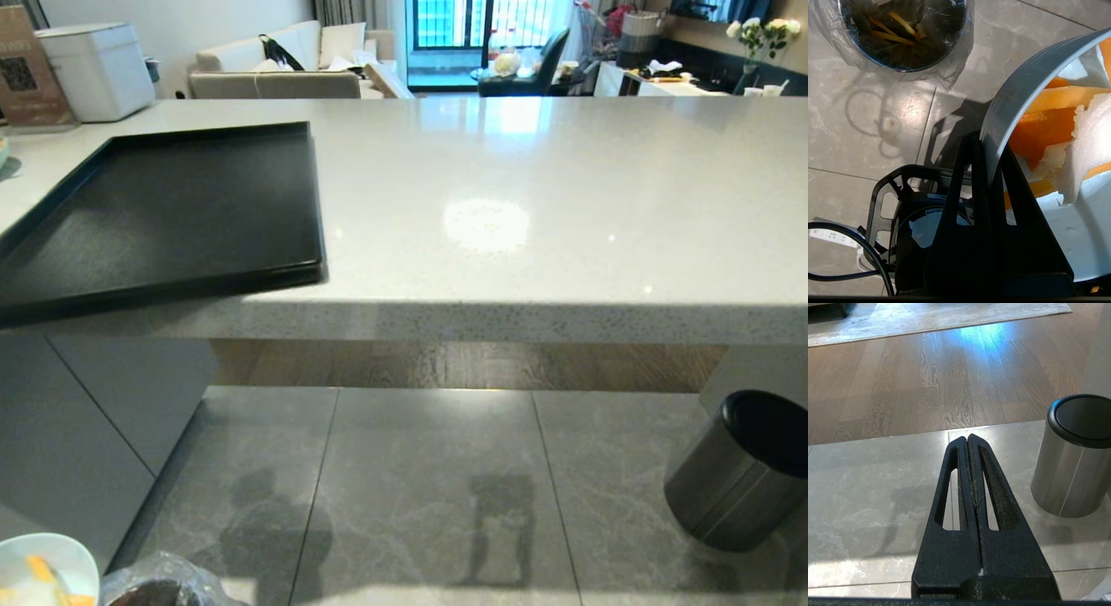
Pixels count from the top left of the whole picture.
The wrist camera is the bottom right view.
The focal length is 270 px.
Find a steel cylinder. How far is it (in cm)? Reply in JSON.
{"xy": [1082, 454], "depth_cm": 63.9}
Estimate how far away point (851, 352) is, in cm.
166.7
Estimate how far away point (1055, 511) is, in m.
0.82
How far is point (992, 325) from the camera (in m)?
1.72
